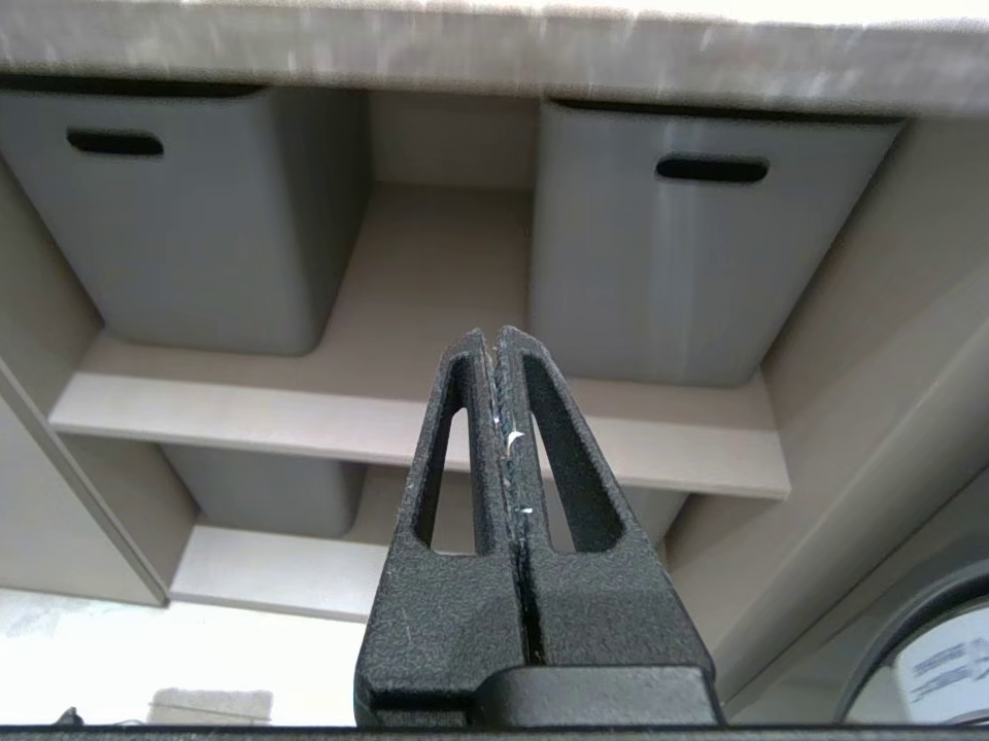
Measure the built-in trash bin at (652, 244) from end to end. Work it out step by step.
True span ≈ 23.0 cm
Edges: (532, 237), (824, 254)
Span in pixels = √((824 - 532)² + (254 - 237)²) = 292 px
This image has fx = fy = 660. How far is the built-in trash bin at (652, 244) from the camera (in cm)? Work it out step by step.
Distance from the camera = focal length × true span / span in pixels = 660 × 23.0 / 292 = 52.0 cm
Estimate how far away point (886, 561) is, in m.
0.525
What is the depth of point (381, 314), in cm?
74.9
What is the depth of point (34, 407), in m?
0.633
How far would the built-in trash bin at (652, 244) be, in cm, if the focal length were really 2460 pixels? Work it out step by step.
Distance from the camera = focal length × true span / span in pixels = 2460 × 23.0 / 292 = 193.8 cm
